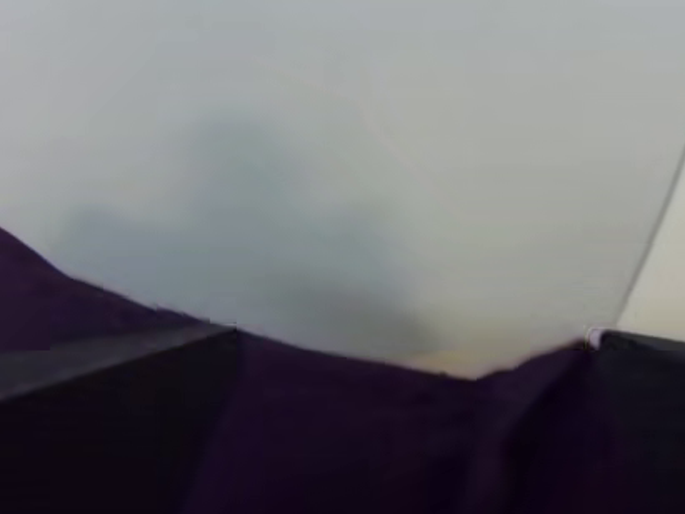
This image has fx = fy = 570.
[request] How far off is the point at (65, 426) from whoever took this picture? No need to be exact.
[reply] Its depth is about 0.06 meters.
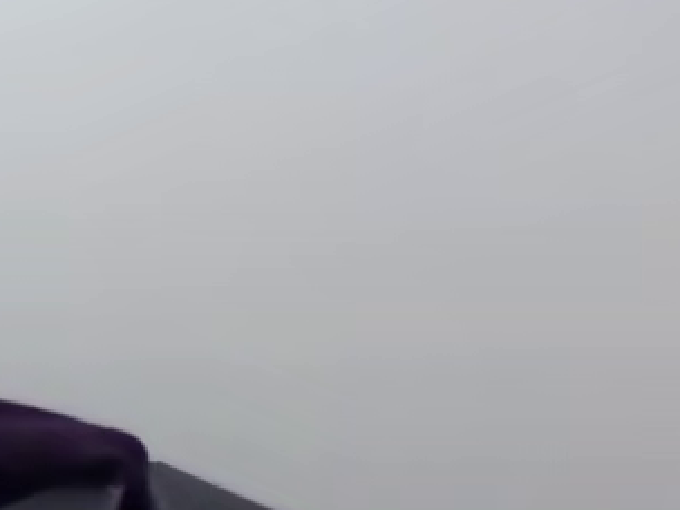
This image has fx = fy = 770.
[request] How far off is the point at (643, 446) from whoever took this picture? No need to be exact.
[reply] Its depth is about 0.66 meters.
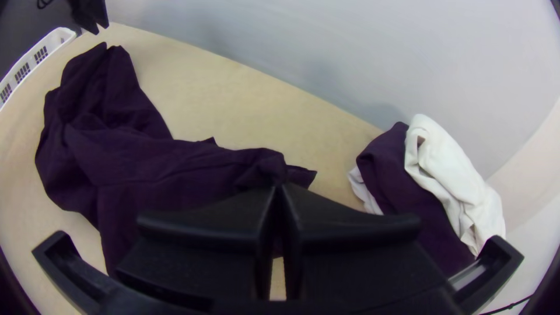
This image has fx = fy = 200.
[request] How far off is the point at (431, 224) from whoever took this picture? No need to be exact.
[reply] Its depth is about 0.18 meters.
